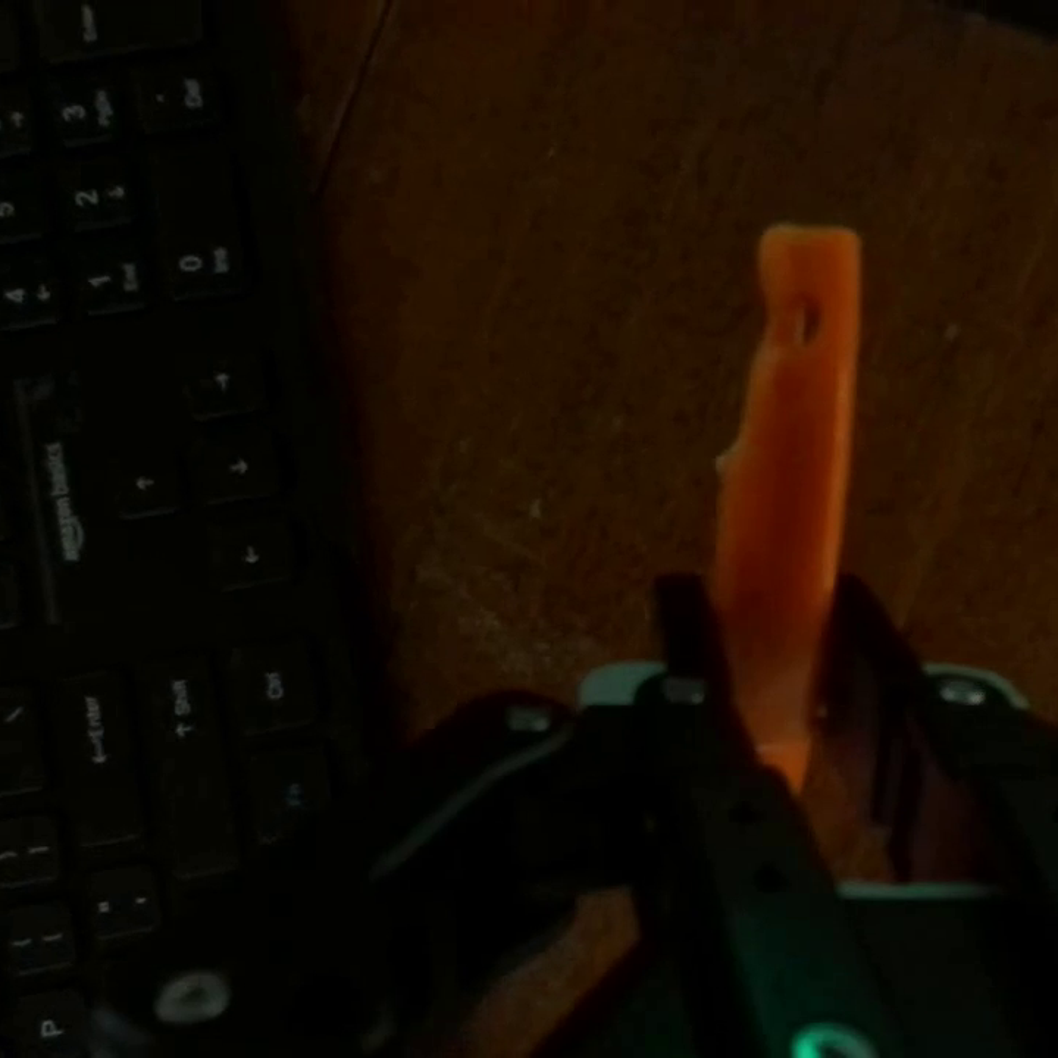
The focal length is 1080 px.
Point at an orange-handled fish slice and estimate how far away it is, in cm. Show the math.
Pixel: (789, 457)
Endpoints: (720, 498), (844, 510)
Apparent size = sqrt((844 - 720)^2 + (510 - 498)^2) = 125 px
True size: about 1.8 cm
Depth = focal length * true size / apparent size = 1080 * 1.8 / 125 = 15.6 cm
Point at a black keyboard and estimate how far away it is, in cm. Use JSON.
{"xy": [31, 406], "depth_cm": 23.8}
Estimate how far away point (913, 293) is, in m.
0.24
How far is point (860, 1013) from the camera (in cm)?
7.2
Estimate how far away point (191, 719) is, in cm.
23.4
